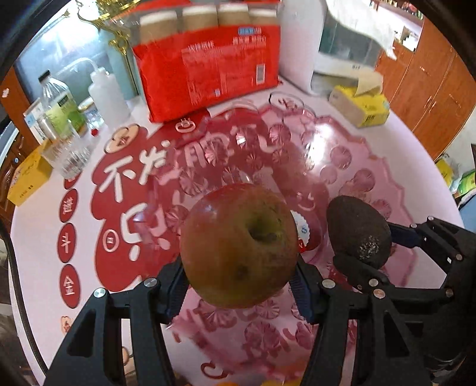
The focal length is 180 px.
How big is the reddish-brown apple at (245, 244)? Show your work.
Physical size ≈ 5.8 cm
Edge pixels: (182, 264), (297, 228)
Apparent size = sqrt((297 - 182)^2 + (264 - 228)^2) = 121 px
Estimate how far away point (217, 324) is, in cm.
15.3
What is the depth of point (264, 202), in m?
0.083
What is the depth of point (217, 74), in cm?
25.2
